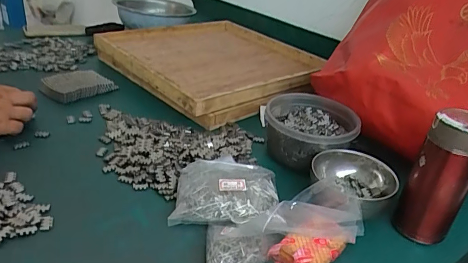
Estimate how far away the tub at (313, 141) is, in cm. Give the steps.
Opposite edges: (266, 131), (360, 131)
True size ≈ 15.1 cm
Size in pixels = 360 - 266 = 94 px
Focal length ≈ 390 px
Depth = focal length * true size / size in pixels = 390 * 15.1 / 94 = 62.6 cm
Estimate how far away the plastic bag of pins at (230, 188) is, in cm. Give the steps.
Opposite edges: (176, 193), (277, 189)
True size ≈ 13.0 cm
Size in pixels = sqrt((277 - 176)^2 + (193 - 189)^2) = 101 px
Depth = focal length * true size / size in pixels = 390 * 13.0 / 101 = 50.2 cm
